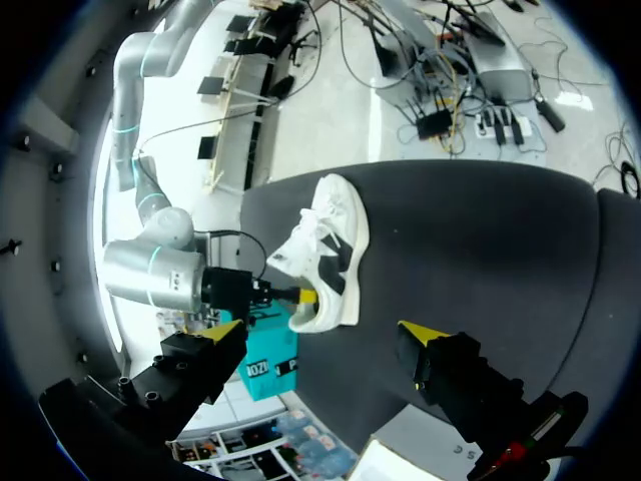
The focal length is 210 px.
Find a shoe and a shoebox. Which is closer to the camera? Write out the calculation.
Shoe: pixel (324, 250), depth ≈ 34.6 cm
Shoebox: pixel (267, 368), depth ≈ 52.2 cm
Compare the depths: 34.6 < 52.2
Answer: shoe
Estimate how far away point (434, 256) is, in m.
0.27
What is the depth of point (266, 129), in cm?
280.4
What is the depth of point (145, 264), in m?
0.23
